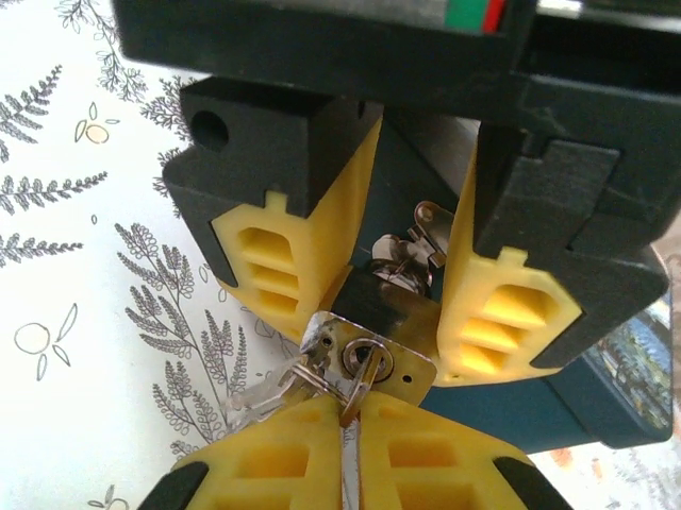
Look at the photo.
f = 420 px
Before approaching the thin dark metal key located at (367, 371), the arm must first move 0.2 in right and 0.4 in up.
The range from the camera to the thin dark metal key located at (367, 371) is 3.5 in.
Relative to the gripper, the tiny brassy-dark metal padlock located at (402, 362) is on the right.
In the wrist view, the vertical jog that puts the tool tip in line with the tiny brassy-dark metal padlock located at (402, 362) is 0.4 in up.
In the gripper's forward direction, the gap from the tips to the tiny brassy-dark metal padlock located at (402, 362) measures 0.2 in.
